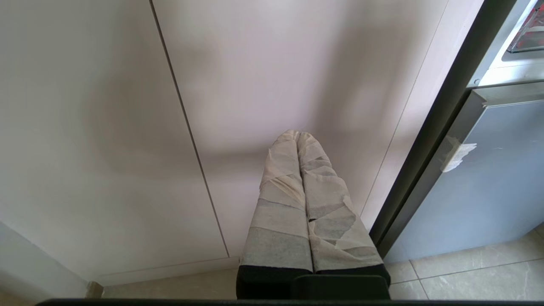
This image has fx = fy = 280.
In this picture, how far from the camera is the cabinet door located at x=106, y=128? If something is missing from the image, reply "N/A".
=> roughly 508 mm
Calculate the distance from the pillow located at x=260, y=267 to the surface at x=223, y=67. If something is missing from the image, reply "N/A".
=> N/A
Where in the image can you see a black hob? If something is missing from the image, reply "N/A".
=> N/A
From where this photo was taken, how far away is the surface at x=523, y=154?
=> roughly 652 mm
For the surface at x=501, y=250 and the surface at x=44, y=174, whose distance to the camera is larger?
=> the surface at x=501, y=250
